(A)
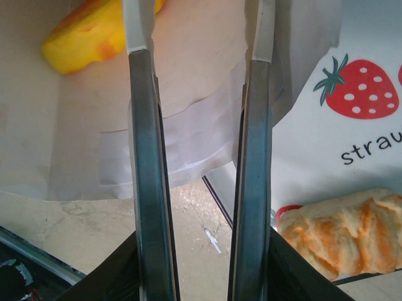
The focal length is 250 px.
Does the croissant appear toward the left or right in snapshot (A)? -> right
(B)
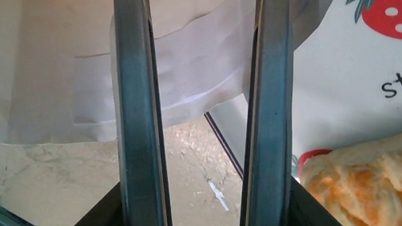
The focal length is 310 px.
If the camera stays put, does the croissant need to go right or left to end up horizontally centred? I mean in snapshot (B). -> left
